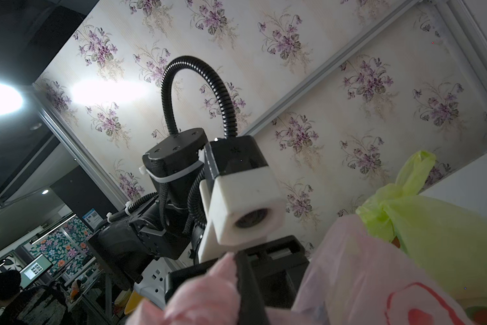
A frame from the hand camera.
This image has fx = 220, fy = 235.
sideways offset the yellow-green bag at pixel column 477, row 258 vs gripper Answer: 28.8 centimeters to the right
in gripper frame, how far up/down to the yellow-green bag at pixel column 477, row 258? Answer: 14.2 centimeters down
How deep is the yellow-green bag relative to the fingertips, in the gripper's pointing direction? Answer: 11.1 centimeters
